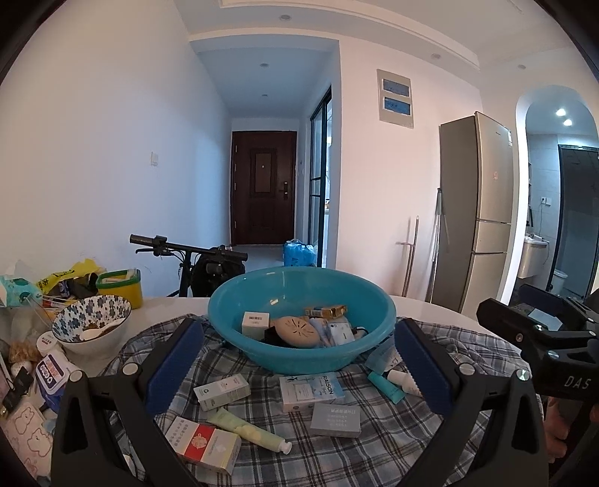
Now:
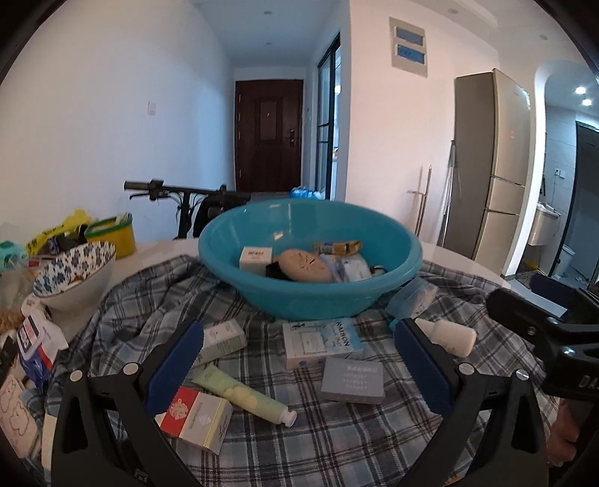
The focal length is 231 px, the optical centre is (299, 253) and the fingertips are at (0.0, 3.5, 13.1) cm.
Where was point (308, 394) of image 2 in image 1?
[301, 431]
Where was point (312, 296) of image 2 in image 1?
[302, 359]
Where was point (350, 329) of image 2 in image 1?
[334, 381]
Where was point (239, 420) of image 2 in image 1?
[247, 449]
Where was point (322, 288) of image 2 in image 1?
[311, 351]
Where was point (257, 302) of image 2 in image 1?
[257, 361]
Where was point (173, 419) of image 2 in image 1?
[194, 448]
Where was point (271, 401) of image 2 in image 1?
[272, 435]
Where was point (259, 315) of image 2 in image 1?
[259, 370]
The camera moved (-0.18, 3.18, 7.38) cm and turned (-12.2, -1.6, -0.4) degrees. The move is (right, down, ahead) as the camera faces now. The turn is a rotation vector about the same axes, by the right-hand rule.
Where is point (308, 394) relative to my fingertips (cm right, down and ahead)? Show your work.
Same point in image 1: (301, 431)
Lens distortion: too large to triangulate
Estimated depth ≈ 20.7 cm
Right of the camera ≈ 1.0 cm
Down from the camera ≈ 14.7 cm
Offset = (right, down, depth) − fingertips = (1.0, 14.7, 20.7) − (0.0, 3.5, 13.1) = (1.0, 11.2, 7.6) cm
Would closing now pinch that exact spot? no
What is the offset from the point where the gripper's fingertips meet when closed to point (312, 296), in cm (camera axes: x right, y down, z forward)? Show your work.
Same point in image 1: (302, 359)
Lens distortion: small
With the camera's turn undone = (302, 359) rotated by (12.2, 1.6, 0.4) degrees = (308, 304)
Shift in y = 304 − 296 = 8 px, too small to triangulate
Estimated depth ≈ 21.4 cm
Right of the camera = (x − centre x) × depth / focal length = (312 − 299) × 21.4 / 231 = 1.2 cm
Down from the camera = (y − centre y) × depth / focal length = (296 − 253) × 21.4 / 231 = 4.0 cm
Offset = (right, down, depth) − fingertips = (1.2, 4.0, 21.4) − (0.0, 3.5, 13.1) = (1.2, 0.5, 8.3) cm
Would closing now pinch that exact spot? no
